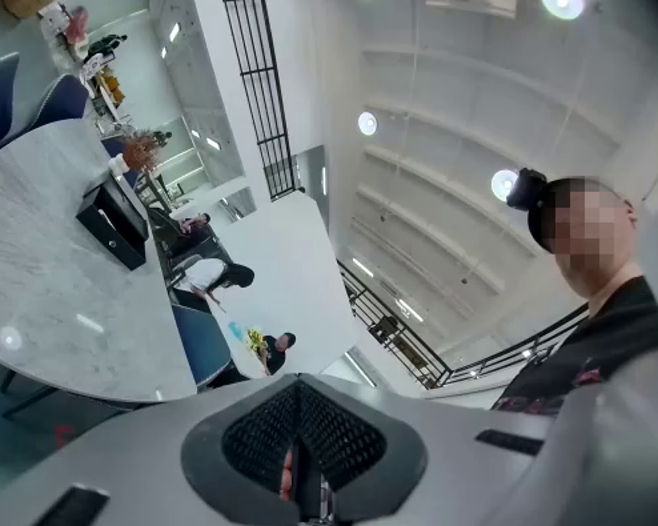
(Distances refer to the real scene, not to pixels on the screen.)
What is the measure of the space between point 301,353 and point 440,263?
458.7 centimetres

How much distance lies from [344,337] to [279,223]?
2691 millimetres

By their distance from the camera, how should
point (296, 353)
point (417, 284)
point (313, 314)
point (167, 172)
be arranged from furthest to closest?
point (417, 284), point (167, 172), point (313, 314), point (296, 353)

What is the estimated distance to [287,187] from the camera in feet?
16.264

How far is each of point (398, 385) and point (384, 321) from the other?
173.2cm

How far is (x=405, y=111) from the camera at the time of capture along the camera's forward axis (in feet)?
12.796

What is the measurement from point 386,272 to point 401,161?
3.874 m

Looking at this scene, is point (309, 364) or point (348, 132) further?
point (348, 132)

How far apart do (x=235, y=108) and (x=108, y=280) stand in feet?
13.692

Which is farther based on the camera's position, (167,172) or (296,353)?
(167,172)

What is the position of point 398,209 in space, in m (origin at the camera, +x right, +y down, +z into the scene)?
(2.013, -1.520, 5.675)

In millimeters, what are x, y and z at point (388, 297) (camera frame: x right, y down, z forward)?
(2159, 1234, 7224)

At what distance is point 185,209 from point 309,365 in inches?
149.61

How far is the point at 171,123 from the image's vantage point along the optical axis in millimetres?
3694

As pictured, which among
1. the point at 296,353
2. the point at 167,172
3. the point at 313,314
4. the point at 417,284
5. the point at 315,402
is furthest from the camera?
the point at 417,284

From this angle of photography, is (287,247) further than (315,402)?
Yes

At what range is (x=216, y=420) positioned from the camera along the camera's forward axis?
0.179 feet

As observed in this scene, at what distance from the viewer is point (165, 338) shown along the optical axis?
441 mm

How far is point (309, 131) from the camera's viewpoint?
4246 mm

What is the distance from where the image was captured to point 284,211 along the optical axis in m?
4.328

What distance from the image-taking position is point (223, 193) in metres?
3.754

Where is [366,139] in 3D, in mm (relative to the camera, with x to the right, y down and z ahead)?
(1110, -3369, 5099)

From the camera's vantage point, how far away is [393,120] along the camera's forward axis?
13.909 feet
